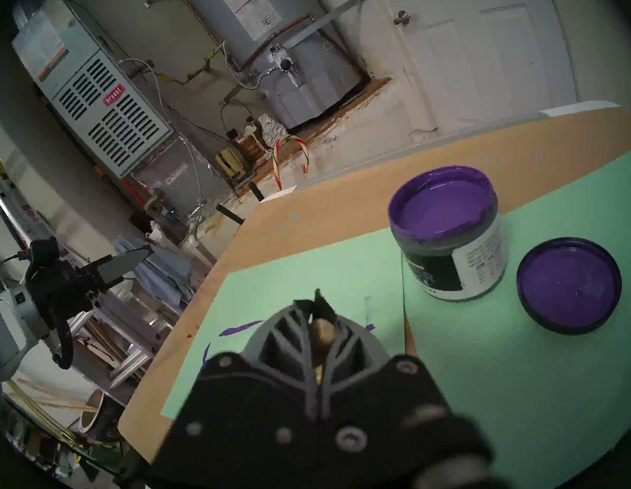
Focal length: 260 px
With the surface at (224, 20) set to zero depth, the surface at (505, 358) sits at -105.5 centimetres.
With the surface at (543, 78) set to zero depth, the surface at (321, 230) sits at -36.8 centimetres.
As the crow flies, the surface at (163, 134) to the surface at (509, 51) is 151.7 centimetres.
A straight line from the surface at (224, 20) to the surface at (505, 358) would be 178.2 centimetres long.
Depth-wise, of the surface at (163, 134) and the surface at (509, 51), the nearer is the surface at (509, 51).
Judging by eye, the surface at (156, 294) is 107.7 centimetres from the camera.
